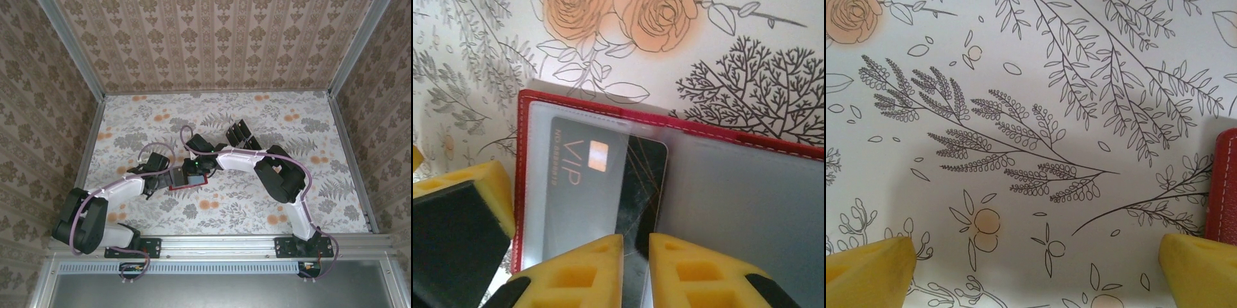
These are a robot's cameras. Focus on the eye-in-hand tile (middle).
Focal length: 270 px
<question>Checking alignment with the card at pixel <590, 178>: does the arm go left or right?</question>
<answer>left</answer>
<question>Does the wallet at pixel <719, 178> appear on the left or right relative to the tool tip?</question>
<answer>right</answer>
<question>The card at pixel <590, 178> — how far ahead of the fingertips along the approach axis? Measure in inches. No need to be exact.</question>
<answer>1</answer>
